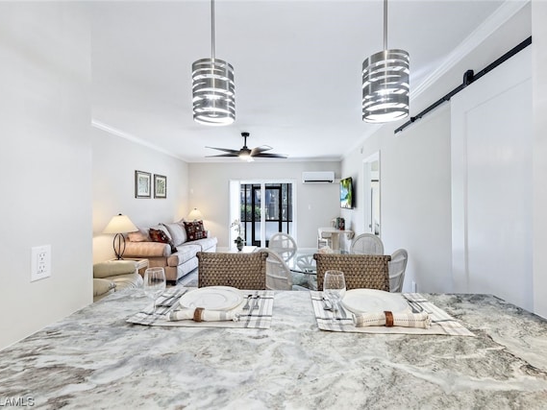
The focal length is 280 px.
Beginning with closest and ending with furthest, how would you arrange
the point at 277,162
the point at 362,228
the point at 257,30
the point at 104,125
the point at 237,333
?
the point at 237,333 < the point at 257,30 < the point at 104,125 < the point at 362,228 < the point at 277,162

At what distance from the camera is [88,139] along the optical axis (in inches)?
53.9

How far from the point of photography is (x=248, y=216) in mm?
7922

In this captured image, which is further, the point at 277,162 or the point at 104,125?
the point at 277,162

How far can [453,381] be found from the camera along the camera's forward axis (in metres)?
0.69

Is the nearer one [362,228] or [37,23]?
[37,23]

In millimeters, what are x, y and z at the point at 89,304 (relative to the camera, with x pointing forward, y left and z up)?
(1273, 823, -448)

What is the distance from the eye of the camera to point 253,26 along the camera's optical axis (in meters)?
1.85

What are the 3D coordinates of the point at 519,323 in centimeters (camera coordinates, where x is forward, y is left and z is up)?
(102, -90, -43)

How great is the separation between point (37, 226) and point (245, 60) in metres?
1.89

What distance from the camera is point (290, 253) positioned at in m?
3.89

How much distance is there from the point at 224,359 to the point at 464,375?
634 millimetres

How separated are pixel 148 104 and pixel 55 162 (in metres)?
2.52

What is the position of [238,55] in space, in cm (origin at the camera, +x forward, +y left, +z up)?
(222, 27, 118)

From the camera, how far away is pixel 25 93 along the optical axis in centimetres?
101

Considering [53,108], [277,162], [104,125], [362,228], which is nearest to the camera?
[53,108]

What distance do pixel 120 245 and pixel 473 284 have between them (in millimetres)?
4673

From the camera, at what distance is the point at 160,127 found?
4.38m

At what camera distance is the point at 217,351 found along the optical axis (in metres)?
0.84

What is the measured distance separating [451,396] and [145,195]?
5812 mm

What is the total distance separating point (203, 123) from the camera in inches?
52.2

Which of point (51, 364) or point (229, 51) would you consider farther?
point (229, 51)

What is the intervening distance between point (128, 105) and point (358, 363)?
3665mm
